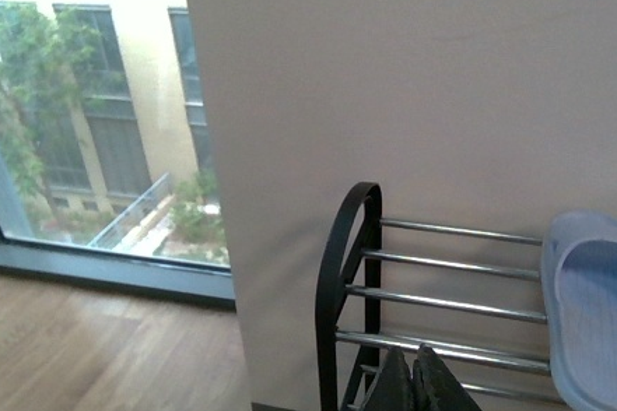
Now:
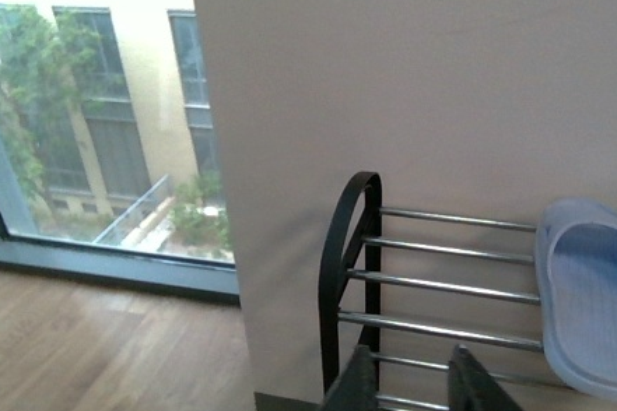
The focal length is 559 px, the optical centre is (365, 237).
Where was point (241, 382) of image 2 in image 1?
[238, 390]
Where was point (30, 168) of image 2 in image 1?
[30, 166]
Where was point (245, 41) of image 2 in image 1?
[240, 46]
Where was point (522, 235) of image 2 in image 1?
[528, 248]
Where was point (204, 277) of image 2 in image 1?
[202, 282]
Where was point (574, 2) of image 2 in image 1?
[583, 7]
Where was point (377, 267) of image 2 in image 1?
[376, 283]
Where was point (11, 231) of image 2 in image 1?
[7, 234]
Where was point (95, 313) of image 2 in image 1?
[91, 318]
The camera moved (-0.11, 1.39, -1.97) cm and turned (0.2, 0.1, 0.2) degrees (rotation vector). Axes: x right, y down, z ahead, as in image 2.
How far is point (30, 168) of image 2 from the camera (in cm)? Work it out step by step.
In image 1: (30, 166)
Lens distortion: small
Without the rotation = (30, 166) rotated by (-0.2, -0.1, -0.2) degrees = (29, 169)
Shift in x = 29 - 30 = -1 px, too small to triangulate
Depth by eye ≈ 130.5 cm
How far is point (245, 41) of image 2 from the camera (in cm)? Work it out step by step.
In image 1: (240, 46)
Lens distortion: small
Without the rotation = (240, 46) rotated by (-0.2, -0.1, -0.2) degrees = (238, 49)
Shift in y = 49 - 41 = 8 px, too small to triangulate
Depth by eye ≈ 54.2 cm
